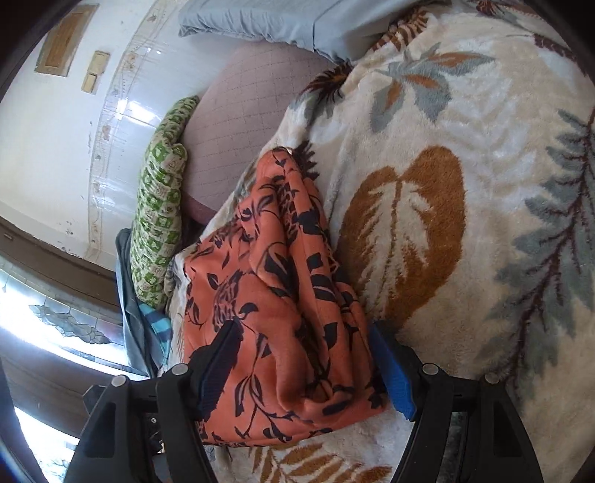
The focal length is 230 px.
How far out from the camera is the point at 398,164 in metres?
0.16

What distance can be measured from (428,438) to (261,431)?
0.11 meters

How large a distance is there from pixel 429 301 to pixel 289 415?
9.7cm

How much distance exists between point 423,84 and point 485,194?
0.14m

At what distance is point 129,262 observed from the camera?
63.4 cm

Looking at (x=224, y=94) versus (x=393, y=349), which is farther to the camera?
(x=224, y=94)

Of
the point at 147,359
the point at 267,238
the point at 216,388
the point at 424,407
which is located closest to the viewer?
the point at 424,407

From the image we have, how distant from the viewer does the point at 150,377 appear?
2.022 feet

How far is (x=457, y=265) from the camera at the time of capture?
0.10 meters

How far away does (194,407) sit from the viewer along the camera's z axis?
2.39 inches

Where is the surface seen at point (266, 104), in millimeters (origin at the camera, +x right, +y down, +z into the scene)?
(-68, -306, 367)

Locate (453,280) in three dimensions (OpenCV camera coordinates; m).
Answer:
(0.081, 0.010, 0.103)

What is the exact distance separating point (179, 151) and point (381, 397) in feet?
1.78

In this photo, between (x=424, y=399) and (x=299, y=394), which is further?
(x=299, y=394)

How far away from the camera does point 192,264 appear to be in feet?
0.99

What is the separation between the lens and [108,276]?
3.292 ft

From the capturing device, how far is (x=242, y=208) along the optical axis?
0.788ft

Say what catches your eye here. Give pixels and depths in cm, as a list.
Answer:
- green patterned cushion [159,208]: 46.5 cm
